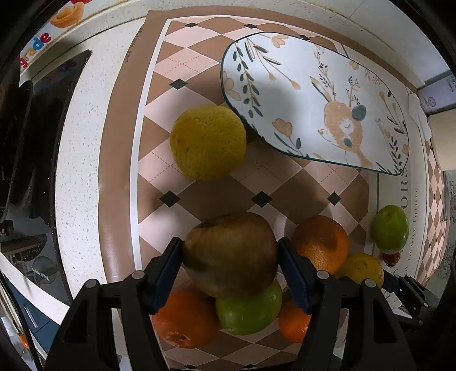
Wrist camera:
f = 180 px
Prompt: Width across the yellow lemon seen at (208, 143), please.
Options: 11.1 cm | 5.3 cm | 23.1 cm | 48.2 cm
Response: 5.3 cm

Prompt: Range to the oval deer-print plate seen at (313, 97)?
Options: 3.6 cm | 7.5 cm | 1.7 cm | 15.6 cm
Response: 15.6 cm

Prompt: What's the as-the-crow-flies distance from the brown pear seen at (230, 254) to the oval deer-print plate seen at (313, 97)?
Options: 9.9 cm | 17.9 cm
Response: 17.9 cm

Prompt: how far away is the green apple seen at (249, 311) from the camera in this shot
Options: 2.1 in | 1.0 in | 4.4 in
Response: 4.4 in

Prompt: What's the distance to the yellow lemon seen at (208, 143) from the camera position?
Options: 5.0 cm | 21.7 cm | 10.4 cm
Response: 10.4 cm

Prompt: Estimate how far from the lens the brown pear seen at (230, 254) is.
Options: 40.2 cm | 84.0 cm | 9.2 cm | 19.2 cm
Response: 9.2 cm

